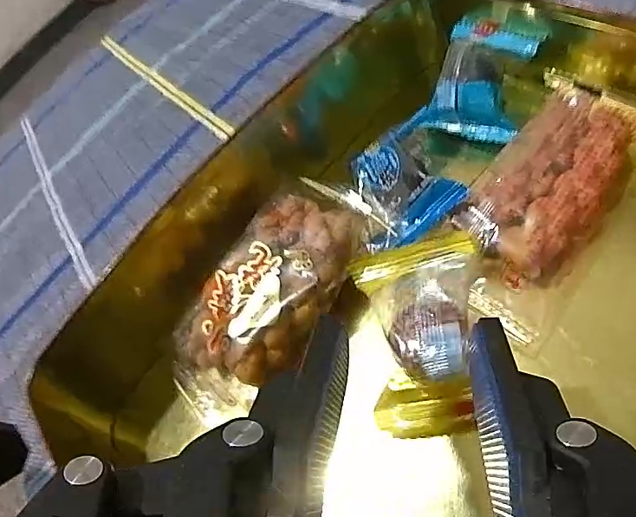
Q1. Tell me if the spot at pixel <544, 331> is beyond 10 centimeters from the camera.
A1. yes

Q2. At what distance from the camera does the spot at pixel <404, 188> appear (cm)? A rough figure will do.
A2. 19 centimeters

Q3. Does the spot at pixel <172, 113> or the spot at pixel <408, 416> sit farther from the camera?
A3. the spot at pixel <172, 113>

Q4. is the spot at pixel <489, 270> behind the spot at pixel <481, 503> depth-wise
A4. yes

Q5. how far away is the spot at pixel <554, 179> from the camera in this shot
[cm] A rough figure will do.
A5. 17 centimeters

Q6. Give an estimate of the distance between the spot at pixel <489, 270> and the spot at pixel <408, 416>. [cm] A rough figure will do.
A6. 6 centimeters

